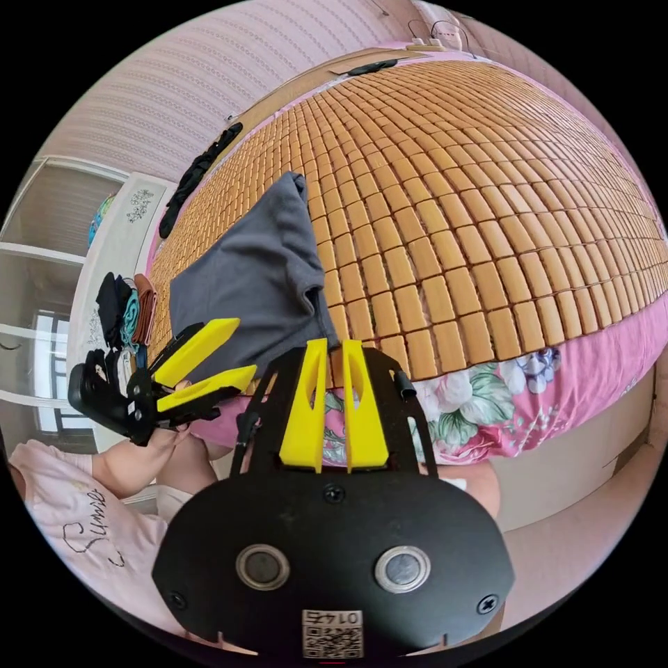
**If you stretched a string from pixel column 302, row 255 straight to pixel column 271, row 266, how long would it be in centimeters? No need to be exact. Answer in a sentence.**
A straight line from pixel column 302, row 255 to pixel column 271, row 266 would be 6 cm long.

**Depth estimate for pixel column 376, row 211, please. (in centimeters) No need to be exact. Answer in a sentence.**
The distance between the lens and pixel column 376, row 211 is 18 cm.

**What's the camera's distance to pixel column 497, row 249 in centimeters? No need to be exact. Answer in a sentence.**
From the look of it, pixel column 497, row 249 is 12 cm from the camera.

